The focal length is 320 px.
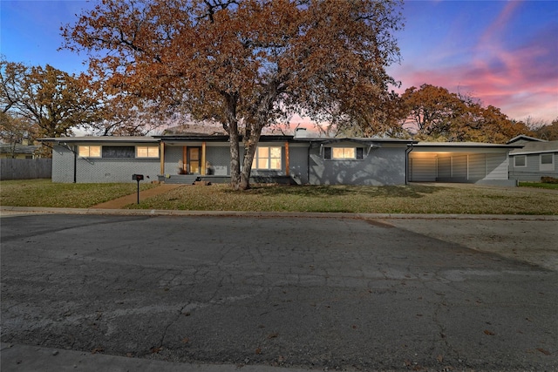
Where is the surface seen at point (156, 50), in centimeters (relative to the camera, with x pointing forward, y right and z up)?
(1380, -523, 581)

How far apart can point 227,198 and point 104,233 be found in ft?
22.5

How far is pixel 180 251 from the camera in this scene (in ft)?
19.9

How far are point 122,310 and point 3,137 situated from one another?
45.3 m

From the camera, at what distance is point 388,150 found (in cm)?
2272

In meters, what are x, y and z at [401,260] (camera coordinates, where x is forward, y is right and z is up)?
(5.62, 2.13, -1.29)

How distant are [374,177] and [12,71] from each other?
35.9 m

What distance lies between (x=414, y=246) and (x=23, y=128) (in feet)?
140

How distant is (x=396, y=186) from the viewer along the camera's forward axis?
2127 cm

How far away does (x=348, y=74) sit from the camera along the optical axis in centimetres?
1273

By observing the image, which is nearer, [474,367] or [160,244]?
[474,367]

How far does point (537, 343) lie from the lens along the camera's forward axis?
2.85 meters

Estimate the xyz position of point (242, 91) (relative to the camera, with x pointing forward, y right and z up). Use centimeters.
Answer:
(1270, -142, 370)

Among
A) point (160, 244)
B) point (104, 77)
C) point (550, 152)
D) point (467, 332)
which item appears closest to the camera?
point (467, 332)

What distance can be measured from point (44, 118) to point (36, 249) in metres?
35.4

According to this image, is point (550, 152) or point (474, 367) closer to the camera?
point (474, 367)

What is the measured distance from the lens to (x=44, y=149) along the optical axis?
3603 centimetres

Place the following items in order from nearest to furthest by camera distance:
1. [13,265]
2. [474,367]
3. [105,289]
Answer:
[474,367], [105,289], [13,265]

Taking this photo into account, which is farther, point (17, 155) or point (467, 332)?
point (17, 155)

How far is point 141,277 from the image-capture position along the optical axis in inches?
177

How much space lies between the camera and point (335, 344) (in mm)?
2795

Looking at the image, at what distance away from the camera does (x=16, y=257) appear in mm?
5445

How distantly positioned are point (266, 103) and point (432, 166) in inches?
849
